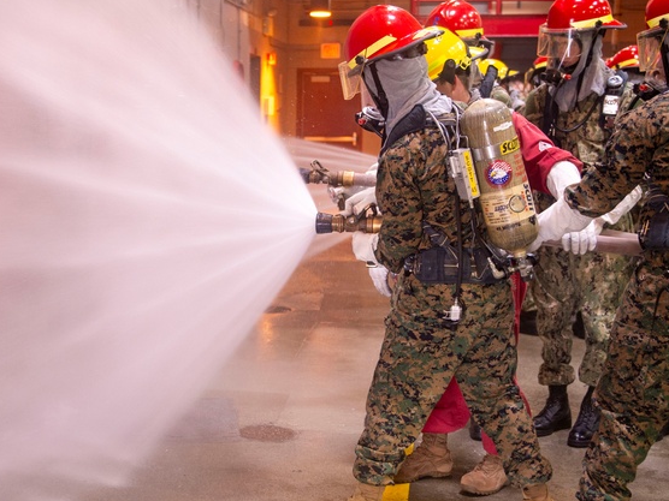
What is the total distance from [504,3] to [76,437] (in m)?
14.1

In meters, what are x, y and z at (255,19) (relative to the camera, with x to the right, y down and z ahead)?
(-1.24, -3.60, 14.57)

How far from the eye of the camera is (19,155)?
632 centimetres

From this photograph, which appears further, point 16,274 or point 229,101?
point 229,101

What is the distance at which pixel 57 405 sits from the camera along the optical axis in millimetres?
5670

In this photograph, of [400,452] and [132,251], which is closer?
[400,452]

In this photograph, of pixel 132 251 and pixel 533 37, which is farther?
pixel 533 37

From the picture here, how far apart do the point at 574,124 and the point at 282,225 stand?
12.1 feet

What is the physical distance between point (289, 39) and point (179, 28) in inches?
361

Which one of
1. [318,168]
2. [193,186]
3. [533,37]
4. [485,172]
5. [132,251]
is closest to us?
[485,172]

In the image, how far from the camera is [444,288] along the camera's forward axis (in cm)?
379

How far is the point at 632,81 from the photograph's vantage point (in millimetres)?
6615

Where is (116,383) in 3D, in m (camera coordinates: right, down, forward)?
(-1.48, 0.91, 6.21)

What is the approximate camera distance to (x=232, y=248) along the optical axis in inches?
447

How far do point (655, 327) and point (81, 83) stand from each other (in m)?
5.22

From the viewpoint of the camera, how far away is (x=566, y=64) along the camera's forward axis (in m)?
5.73

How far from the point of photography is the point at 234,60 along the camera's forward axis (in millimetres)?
13074

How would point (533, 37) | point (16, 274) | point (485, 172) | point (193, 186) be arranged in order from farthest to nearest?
1. point (533, 37)
2. point (193, 186)
3. point (16, 274)
4. point (485, 172)

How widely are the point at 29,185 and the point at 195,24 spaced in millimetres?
4761

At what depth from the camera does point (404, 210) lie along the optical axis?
377 centimetres

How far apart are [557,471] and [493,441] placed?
108 centimetres

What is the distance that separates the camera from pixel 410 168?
3694mm

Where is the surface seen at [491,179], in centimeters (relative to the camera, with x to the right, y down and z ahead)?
(58, -26, 355)
